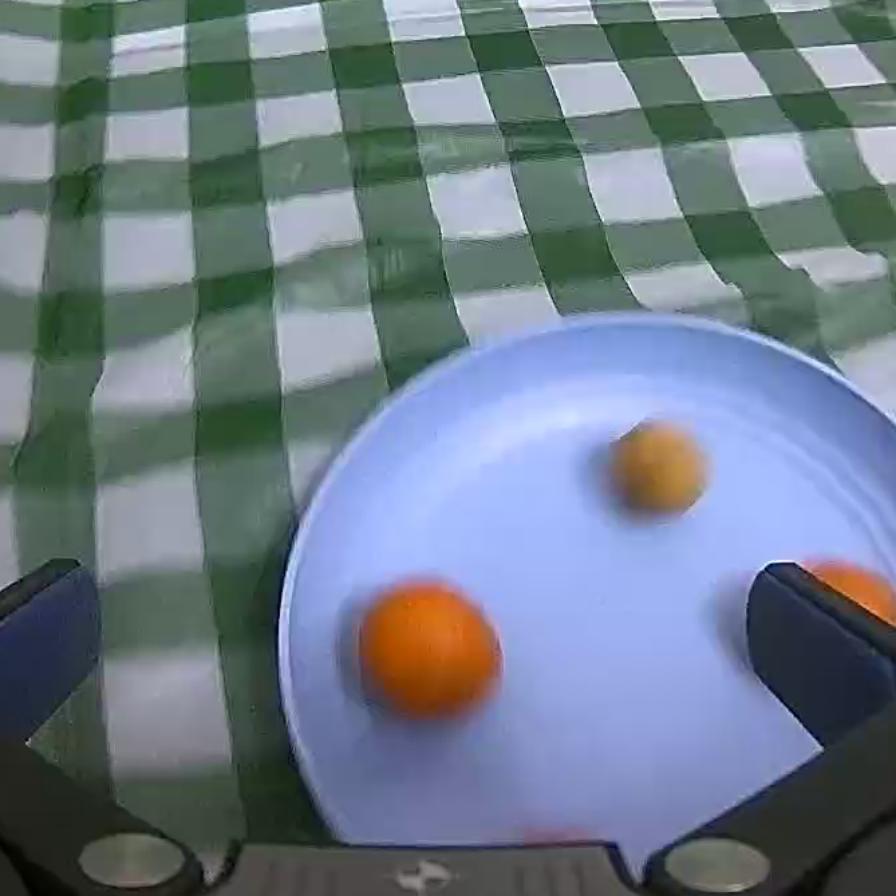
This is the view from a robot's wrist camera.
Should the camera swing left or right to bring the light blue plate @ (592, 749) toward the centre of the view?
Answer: right
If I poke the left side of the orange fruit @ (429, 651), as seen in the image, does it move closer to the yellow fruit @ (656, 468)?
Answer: yes
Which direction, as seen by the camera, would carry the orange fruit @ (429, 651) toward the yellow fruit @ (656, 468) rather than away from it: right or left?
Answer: right
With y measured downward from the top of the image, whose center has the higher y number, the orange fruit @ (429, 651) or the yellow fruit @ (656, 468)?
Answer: the orange fruit
